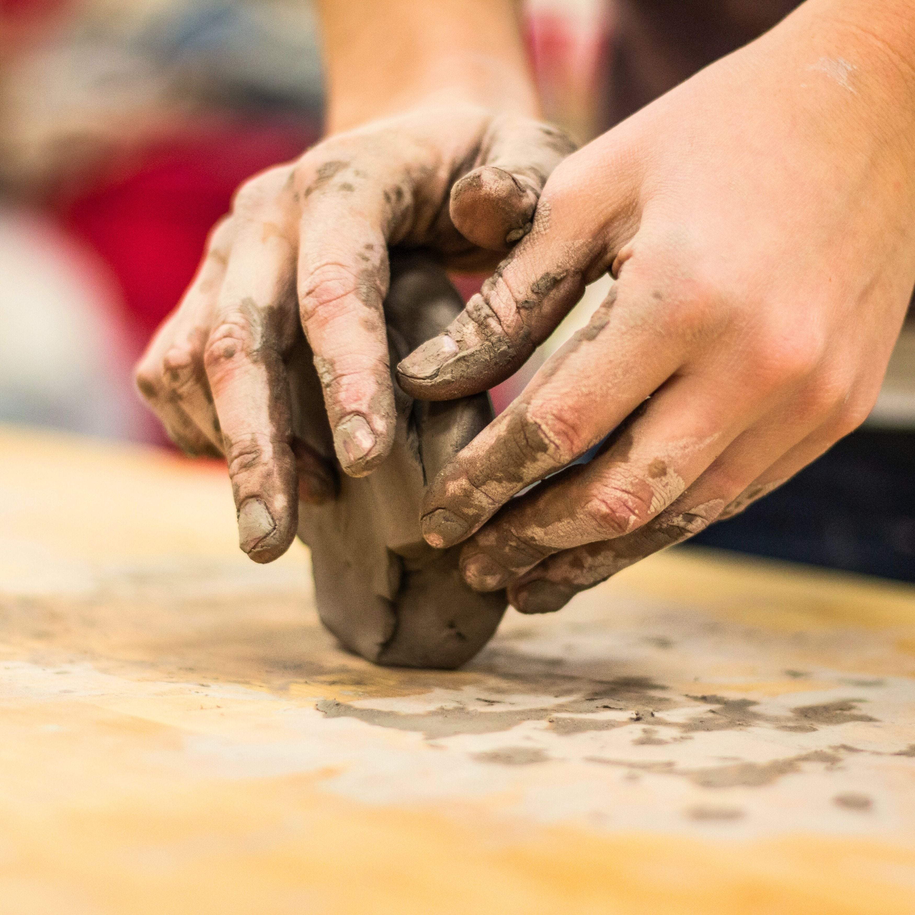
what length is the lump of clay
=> Tip to tip, the lump of clay measures about 11.0 centimetres.
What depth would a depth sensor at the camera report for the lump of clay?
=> The camera's distance to the lump of clay comes out to 37.6 centimetres.
